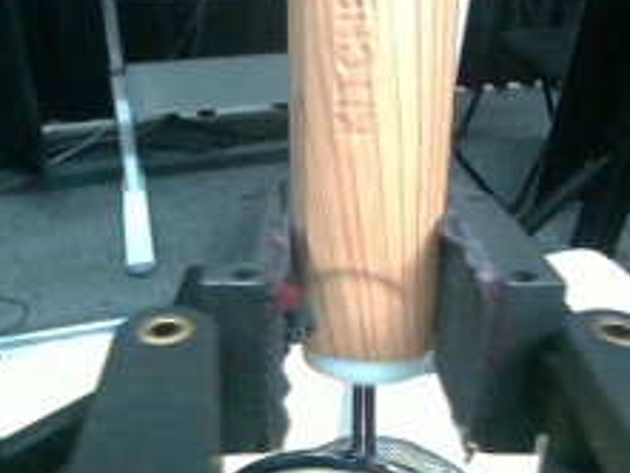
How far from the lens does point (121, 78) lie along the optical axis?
1.556m

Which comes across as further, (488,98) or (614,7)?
(488,98)

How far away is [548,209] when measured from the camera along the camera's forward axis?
1.499 meters

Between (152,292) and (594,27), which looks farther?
(152,292)

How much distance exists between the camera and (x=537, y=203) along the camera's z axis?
1.529m

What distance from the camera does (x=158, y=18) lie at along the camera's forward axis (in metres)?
1.684

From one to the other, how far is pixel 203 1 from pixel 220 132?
0.502m

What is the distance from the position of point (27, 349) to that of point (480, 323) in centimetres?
136.9

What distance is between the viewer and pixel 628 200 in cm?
147.1

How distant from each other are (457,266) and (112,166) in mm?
1920

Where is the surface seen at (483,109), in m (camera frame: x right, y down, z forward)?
(0.638, -0.484, 2.355)

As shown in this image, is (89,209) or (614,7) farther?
(89,209)

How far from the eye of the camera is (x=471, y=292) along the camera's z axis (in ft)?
0.268

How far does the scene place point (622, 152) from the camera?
4.586 ft

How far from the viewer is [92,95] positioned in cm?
200.1

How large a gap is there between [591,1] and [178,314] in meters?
1.413

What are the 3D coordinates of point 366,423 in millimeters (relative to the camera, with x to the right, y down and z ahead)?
(8, 30, 101)

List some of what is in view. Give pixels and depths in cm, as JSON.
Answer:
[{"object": "wooden handle", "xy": [374, 115], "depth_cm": 8.8}]
